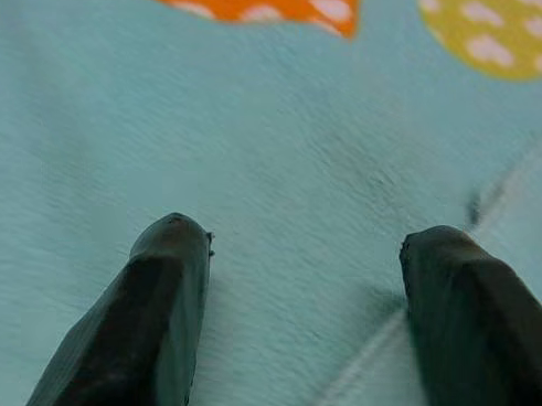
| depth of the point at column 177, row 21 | 16.4 cm |
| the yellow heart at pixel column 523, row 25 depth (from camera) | 20.6 cm |
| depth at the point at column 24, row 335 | 9.3 cm |
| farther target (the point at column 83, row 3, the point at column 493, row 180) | the point at column 83, row 3 |
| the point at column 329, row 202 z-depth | 12.6 cm |
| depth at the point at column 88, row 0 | 16.4 cm |
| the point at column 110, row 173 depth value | 12.1 cm |
